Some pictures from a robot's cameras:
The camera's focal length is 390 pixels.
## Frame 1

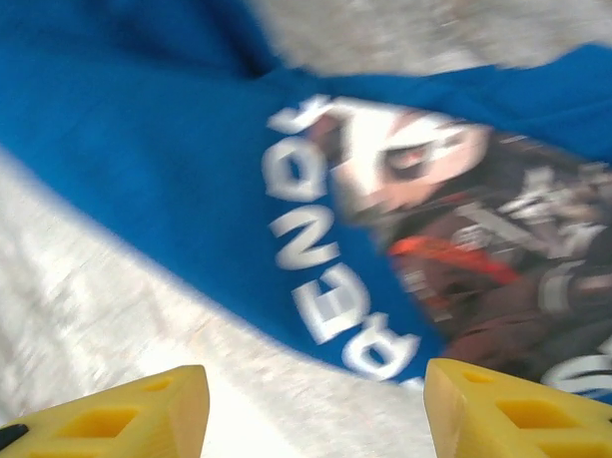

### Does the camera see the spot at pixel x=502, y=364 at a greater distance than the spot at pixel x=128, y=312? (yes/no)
no

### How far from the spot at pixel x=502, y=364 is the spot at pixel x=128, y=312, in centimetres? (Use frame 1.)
I get 25.2 cm.

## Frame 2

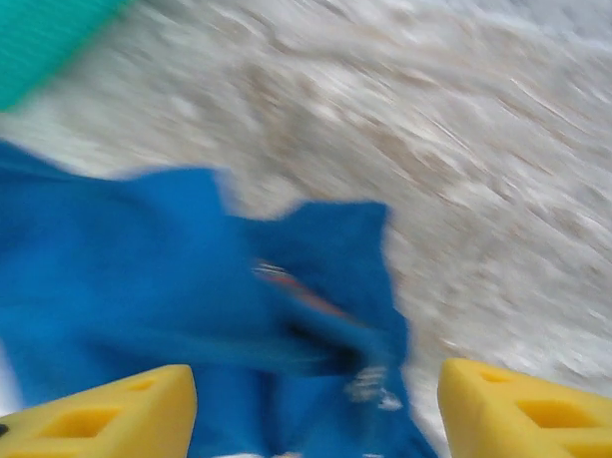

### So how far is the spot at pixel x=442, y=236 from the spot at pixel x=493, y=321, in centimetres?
Around 8.5 cm, point to point.

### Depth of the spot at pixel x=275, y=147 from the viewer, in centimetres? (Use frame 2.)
Maybe 40.6 cm.

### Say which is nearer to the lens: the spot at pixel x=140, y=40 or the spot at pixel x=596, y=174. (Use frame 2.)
That's the spot at pixel x=596, y=174.

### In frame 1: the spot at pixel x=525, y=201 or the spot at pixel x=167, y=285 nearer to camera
Going with the spot at pixel x=525, y=201.

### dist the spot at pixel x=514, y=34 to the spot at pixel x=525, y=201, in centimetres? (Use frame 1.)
It's about 17.7 cm.

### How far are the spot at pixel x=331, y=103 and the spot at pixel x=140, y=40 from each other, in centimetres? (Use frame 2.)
25.5 cm or so.

